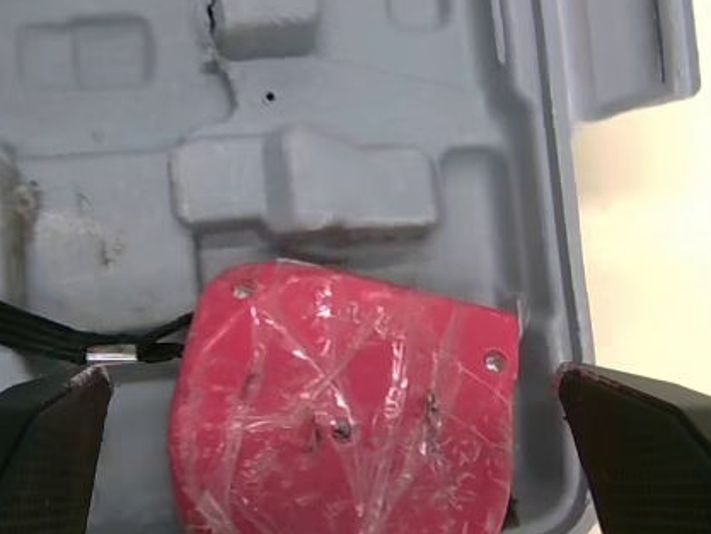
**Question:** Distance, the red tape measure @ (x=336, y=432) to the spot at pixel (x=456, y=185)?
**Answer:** 5.9 cm or so.

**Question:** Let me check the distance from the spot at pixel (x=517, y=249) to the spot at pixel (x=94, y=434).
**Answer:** Just about 8.8 cm.

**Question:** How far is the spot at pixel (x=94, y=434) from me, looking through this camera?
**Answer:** Looks like 9.2 cm.

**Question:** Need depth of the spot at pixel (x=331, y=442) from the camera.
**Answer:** About 10.4 cm.

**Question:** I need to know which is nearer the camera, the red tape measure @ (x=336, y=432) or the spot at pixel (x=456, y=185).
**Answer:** It's the red tape measure @ (x=336, y=432).

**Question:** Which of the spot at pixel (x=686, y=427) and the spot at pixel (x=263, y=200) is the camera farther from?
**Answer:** Probably the spot at pixel (x=263, y=200).

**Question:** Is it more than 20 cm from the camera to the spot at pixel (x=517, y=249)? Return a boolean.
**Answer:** false

